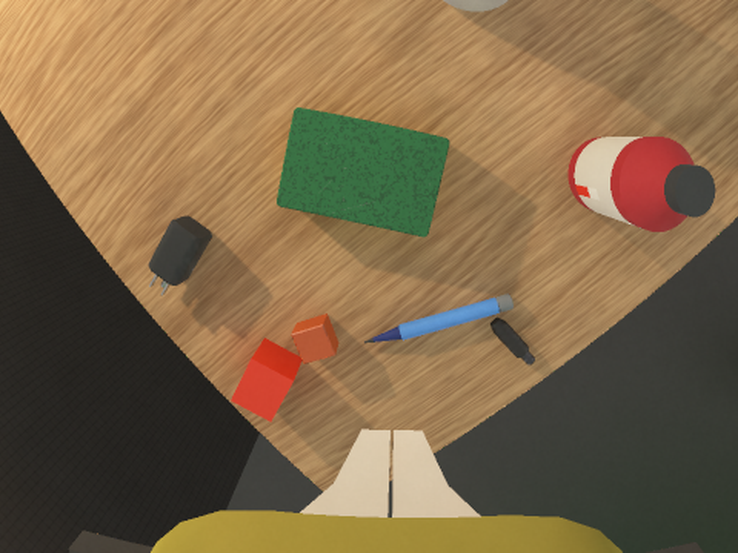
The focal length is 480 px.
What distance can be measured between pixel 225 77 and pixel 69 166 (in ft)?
0.561

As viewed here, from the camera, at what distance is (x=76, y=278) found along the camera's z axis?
0.731 m

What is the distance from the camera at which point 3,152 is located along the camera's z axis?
719 mm

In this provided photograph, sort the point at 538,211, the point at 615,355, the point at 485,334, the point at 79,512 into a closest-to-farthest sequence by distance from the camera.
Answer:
the point at 538,211, the point at 485,334, the point at 79,512, the point at 615,355

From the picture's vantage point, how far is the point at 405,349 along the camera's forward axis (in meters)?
0.408

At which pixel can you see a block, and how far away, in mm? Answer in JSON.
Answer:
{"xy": [315, 338], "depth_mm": 379}

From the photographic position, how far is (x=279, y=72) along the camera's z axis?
0.354 metres

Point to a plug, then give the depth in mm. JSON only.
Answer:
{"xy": [512, 340], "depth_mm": 386}

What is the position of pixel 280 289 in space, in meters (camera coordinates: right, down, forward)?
(-0.074, 0.011, 0.399)

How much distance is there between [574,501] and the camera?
150.5cm

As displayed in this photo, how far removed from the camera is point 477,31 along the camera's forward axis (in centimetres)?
33.8

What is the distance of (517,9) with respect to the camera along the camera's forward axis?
13.03 inches

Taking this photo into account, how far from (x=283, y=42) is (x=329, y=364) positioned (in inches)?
10.68

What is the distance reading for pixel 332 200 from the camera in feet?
1.123

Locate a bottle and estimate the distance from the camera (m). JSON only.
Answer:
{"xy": [640, 182], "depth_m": 0.258}

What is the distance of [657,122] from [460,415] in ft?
1.028

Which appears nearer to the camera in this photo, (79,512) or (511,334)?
(511,334)

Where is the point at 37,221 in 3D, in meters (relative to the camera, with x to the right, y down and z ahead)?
(-0.587, -0.096, 0.717)

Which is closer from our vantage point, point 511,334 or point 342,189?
point 342,189

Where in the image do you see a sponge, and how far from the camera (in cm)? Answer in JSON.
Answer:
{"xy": [362, 171], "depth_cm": 33.6}

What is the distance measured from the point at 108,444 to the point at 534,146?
63.7 cm

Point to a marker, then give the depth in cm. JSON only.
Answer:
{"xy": [446, 318], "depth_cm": 38.6}
